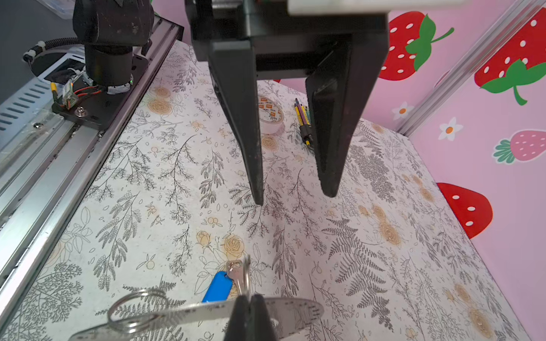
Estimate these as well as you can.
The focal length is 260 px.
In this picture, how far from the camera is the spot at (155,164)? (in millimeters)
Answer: 341
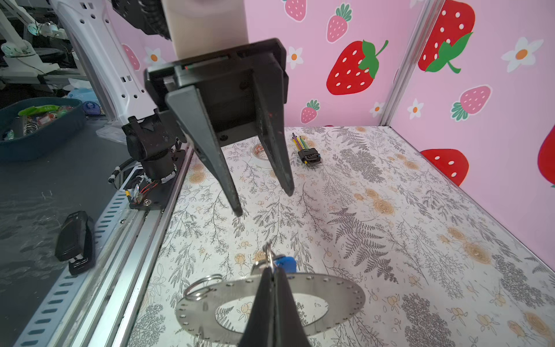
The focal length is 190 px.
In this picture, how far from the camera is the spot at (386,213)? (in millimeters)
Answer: 436
